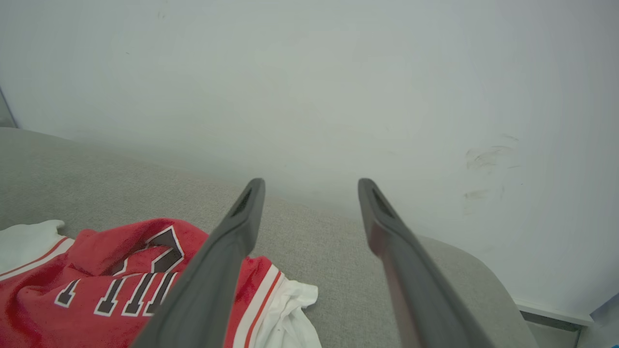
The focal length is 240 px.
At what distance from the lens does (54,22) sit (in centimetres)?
53.1

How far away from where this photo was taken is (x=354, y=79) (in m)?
0.470

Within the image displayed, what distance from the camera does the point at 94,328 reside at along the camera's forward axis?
0.529ft

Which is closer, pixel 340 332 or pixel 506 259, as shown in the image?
pixel 340 332

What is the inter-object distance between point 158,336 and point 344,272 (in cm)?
28.5

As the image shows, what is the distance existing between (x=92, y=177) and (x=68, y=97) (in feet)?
1.512

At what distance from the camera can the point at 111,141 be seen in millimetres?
669

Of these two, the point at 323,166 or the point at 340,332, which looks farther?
the point at 323,166

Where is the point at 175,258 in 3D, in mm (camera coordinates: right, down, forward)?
(-131, 86, 228)

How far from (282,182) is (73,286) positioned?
1.509ft

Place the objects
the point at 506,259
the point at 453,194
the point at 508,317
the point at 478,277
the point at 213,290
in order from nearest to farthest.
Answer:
the point at 213,290 < the point at 508,317 < the point at 478,277 < the point at 453,194 < the point at 506,259

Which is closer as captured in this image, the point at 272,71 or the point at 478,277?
the point at 478,277

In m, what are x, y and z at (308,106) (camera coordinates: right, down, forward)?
(0.001, -0.140, 0.512)

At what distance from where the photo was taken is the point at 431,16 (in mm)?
399

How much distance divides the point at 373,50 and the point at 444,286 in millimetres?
467

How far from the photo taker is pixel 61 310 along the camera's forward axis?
6.43 inches

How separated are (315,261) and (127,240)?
21.0 cm

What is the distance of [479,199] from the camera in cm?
53.5

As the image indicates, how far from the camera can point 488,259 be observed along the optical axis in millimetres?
606

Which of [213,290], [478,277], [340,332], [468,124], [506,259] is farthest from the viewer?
[506,259]

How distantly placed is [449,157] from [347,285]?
0.375m

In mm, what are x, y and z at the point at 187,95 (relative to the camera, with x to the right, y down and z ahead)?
(-287, -178, 554)

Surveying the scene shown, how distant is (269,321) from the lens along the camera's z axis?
0.235 metres
